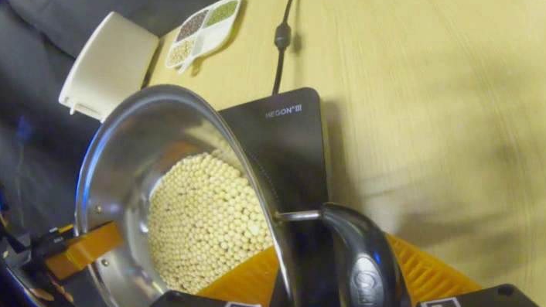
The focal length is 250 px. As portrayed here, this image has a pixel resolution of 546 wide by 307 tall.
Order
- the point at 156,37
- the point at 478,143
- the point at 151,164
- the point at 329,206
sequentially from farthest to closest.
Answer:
the point at 156,37 → the point at 151,164 → the point at 478,143 → the point at 329,206

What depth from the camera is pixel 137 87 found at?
419mm

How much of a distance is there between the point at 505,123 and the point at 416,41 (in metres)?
0.140

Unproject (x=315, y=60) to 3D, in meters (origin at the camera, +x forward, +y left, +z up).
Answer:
(0.270, -0.046, 0.124)

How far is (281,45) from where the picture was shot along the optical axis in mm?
261

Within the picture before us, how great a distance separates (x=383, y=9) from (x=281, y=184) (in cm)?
27.3

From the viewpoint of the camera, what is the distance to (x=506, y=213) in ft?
0.432

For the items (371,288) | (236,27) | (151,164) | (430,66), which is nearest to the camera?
(371,288)

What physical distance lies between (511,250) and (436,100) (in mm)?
177

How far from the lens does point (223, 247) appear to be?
195mm

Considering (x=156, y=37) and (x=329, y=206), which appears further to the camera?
(x=156, y=37)

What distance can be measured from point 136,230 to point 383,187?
0.284m

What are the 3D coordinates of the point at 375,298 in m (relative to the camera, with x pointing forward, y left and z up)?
(0.080, -0.037, -0.070)

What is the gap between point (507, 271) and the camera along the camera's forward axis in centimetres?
11.5

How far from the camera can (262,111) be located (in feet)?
0.674

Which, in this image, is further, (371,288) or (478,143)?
(478,143)

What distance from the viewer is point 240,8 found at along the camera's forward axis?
15.24 inches

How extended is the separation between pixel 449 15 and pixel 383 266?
30.8 cm

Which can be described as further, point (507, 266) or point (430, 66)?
point (430, 66)

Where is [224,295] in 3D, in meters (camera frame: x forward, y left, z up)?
(0.089, 0.025, -0.067)

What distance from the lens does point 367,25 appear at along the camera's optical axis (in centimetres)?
24.8

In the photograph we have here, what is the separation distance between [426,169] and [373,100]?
9.2 cm

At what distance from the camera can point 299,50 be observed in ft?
0.943
